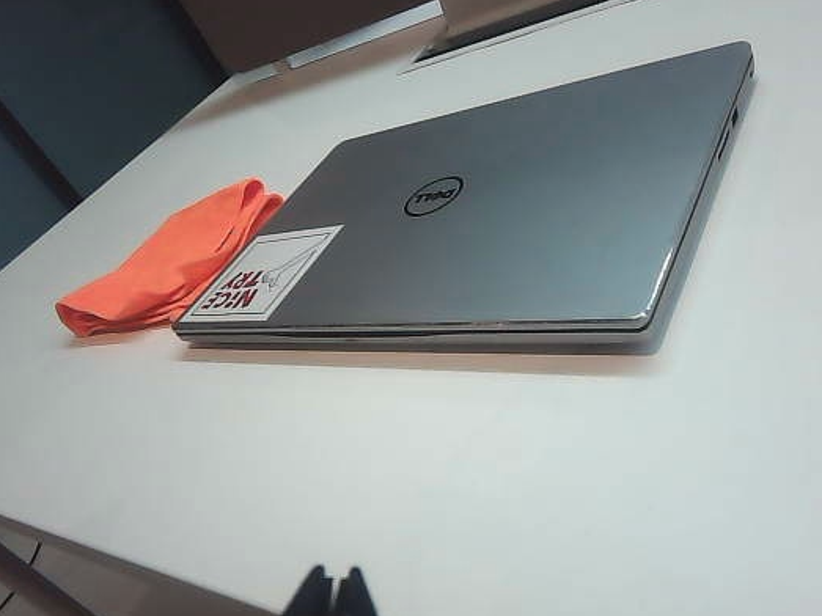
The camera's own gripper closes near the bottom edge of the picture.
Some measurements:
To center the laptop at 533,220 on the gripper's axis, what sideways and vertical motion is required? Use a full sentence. Move the gripper 68 millimeters to the right and 65 millimeters down.
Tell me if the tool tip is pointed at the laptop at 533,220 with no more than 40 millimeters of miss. No.
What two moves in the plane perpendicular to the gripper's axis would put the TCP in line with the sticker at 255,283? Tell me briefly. Shift 95 millimeters to the left and 140 millimeters down.
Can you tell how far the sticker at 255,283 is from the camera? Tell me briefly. Looks like 462 millimeters.
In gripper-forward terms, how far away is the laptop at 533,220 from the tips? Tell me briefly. 274 millimeters forward.
